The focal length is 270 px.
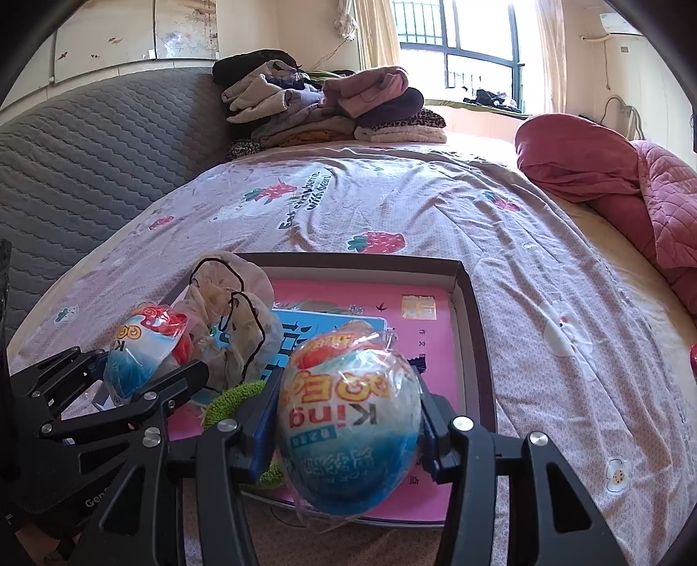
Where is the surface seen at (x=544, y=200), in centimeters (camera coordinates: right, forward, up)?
(37.8, 37.7, 19.9)

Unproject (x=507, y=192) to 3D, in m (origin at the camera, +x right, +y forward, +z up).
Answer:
(0.327, 0.437, 0.227)

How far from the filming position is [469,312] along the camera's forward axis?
0.206 metres

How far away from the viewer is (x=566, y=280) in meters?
0.250

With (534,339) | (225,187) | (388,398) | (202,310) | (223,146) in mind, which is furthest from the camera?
(223,146)

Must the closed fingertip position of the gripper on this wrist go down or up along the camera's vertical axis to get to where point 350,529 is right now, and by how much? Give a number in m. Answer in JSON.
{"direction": "down", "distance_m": 0.090}

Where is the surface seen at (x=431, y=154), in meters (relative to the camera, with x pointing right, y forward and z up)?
(0.224, 0.600, 0.396)

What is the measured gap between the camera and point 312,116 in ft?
3.126

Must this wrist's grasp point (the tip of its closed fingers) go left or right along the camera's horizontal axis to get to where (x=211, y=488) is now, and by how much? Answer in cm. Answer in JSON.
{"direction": "left", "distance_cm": 3.4}

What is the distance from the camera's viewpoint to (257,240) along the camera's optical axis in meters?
0.363

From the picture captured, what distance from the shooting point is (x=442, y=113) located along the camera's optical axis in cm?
196.3

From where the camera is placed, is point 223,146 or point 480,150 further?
point 223,146

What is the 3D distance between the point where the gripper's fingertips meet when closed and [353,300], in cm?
13.1

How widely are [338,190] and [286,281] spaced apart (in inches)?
10.48

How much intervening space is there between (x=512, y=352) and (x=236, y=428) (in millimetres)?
214

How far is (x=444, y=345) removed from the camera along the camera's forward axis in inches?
8.01

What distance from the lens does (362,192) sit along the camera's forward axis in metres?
0.453

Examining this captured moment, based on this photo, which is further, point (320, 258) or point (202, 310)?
point (320, 258)

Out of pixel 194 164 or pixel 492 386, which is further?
pixel 194 164

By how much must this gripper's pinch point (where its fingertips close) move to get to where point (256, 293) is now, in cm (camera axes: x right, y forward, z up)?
(-7.2, 7.5, 4.5)

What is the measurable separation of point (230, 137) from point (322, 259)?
3.886 ft

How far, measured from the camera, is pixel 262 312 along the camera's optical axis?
7.69 inches

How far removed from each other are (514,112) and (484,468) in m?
3.060

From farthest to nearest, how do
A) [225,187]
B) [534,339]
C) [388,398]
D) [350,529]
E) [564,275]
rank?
[225,187] > [564,275] > [534,339] > [350,529] > [388,398]

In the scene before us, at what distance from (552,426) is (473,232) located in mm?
277

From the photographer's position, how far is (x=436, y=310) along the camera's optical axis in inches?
9.13

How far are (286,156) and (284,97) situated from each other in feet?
1.486
